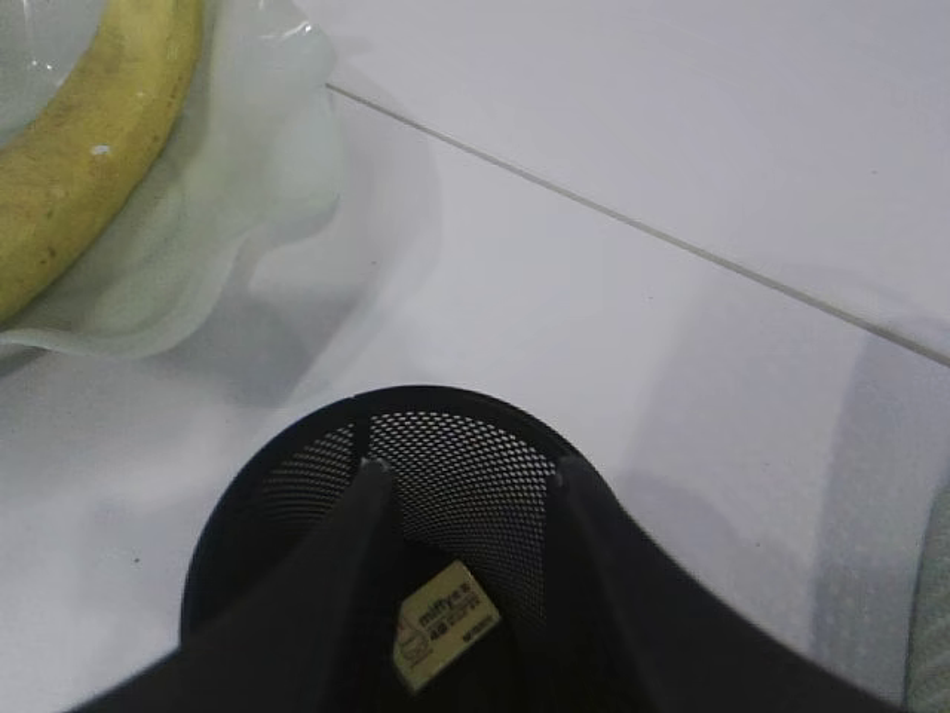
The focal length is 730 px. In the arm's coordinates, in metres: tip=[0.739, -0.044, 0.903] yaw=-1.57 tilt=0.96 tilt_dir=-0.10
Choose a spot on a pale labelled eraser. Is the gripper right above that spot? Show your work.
Pale labelled eraser: at (441, 624)
Where the gripper would land: (414, 601)
Offset right in the picture ≈ 0.008 m
Offset up in the picture ≈ -0.006 m
Picture right, in the arm's axes = (cos(yaw), sin(yaw)) = (cos(-1.57), sin(-1.57)) = (0.001, -1.000)
Picture up, in the arm's axes = (-sin(yaw), cos(yaw)) = (1.000, 0.001)
Move = offset right × picture right + offset up × picture up = 0.008 × (0.001, -1.000) + (-0.006) × (1.000, 0.001) = (-0.006, -0.008) m
New position = tip + move = (0.739, -0.044) + (-0.006, -0.008) = (0.733, -0.052) m
Distance to move = √((-0.006)² + (-0.008)²) = 0.010 m
Lined up (within 0.02 m)? 0.010 < 0.02, so yes
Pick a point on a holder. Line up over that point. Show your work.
Holder: at (446, 398)
Where the gripper would land: (414, 601)
Offset right in the picture ≈ -0.002 m
Offset up in the picture ≈ 0.026 m
Picture right, in the arm's axes = (cos(yaw), sin(yaw)) = (cos(-1.57), sin(-1.57)) = (0.001, -1.000)
Picture up, in the arm's axes = (-sin(yaw), cos(yaw)) = (1.000, 0.001)
Move = offset right × picture right + offset up × picture up = -0.002 × (0.001, -1.000) + 0.026 × (1.000, 0.001) = (0.026, 0.002) m
New position = tip + move = (0.739, -0.044) + (0.026, 0.002) = (0.765, -0.042) m
Distance to move = √(0.026² + 0.002²) = 0.026 m
Already lined up (within 0.02 m)? 0.026 ≥ 0.02, so no
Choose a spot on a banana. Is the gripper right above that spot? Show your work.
Banana: at (89, 164)
Where the gripper would land: (414, 601)
Offset right in the picture ≈ -0.121 m
Offset up in the picture ≈ 0.146 m
Picture right, in the arm's axes = (cos(yaw), sin(yaw)) = (cos(-1.57), sin(-1.57)) = (0.001, -1.000)
Picture up, in the arm's axes = (-sin(yaw), cos(yaw)) = (1.000, 0.001)
Move = offset right × picture right + offset up × picture up = -0.121 × (0.001, -1.000) + 0.146 × (1.000, 0.001) = (0.146, 0.121) m
New position = tip + move = (0.739, -0.044) + (0.146, 0.121) = (0.885, 0.077) m
Distance to move = √(0.146² + 0.121²) = 0.190 m
Lined up (within 0.02 m)? 0.190 ≥ 0.02, so no
